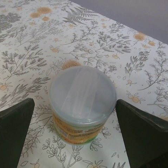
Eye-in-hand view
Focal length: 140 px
true distance the table at column 139, row 42 to the spot at column 37, row 62 ... 268 mm
the table at column 139, row 42 range from camera ... 370 mm
closest to lens, the spot at column 39, row 109 or the spot at column 126, row 77 ... the spot at column 39, row 109
